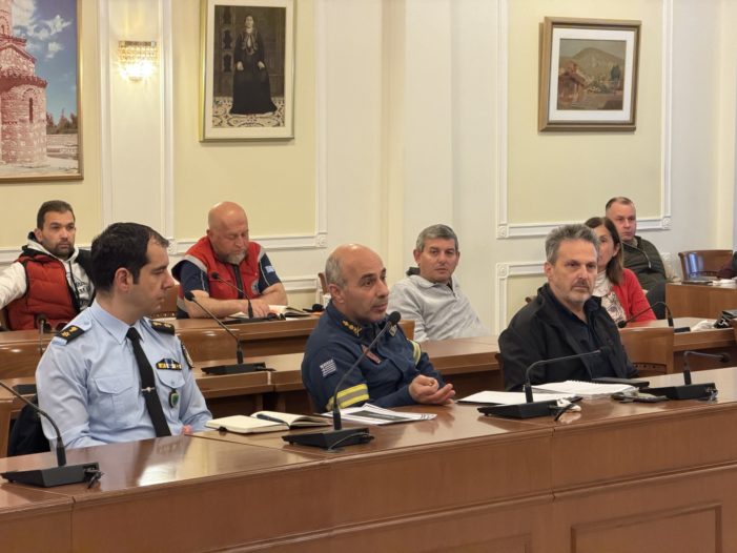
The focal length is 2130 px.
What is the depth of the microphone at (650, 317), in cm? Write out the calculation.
Edge pixels: (616, 322), (688, 327)
Physical span across the line of sight ≈ 27.8 cm
Apparent span = √((688 − 616)² + (327 − 322)²) = 72 px
Distance = focal length × physical span / apparent span = 2130 × 27.8 / 72 = 822.4 cm
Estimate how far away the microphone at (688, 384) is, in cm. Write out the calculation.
Edge pixels: (639, 390), (716, 397)
Physical span across the line of sight ≈ 23.7 cm
Apparent span = √((716 − 639)² + (397 − 390)²) = 77 px
Distance = focal length × physical span / apparent span = 2130 × 23.7 / 77 = 655.6 cm
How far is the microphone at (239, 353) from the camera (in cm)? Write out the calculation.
Edge pixels: (185, 293), (258, 371)
Physical span across the line of sight ≈ 35.4 cm
Apparent span = √((258 − 185)² + (371 − 293)²) = 107 px
Distance = focal length × physical span / apparent span = 2130 × 35.4 / 107 = 704.7 cm
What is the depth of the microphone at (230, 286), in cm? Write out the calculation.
Edge pixels: (210, 295), (255, 295)
Physical span across the line of sight ≈ 18.0 cm
Apparent span = 255 − 210 = 45 px
Distance = focal length × physical span / apparent span = 2130 × 18.0 / 45 = 852.0 cm
